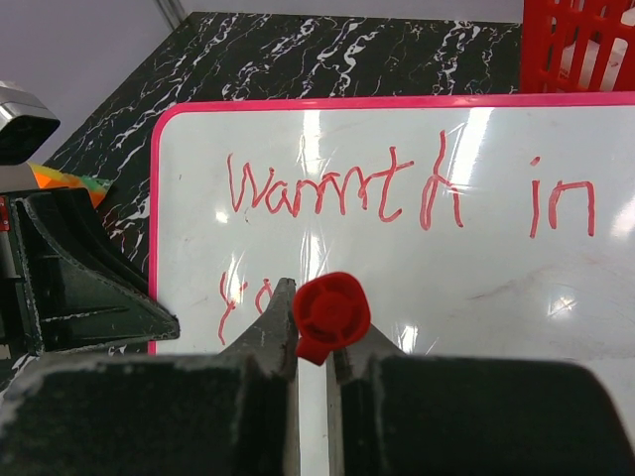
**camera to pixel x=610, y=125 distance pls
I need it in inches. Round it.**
around 7 in

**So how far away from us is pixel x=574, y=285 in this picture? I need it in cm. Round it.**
around 18 cm

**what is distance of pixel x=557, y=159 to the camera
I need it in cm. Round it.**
around 18 cm

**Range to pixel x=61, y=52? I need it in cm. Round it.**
around 59 cm

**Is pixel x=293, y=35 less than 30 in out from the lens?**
yes

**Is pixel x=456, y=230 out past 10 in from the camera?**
no

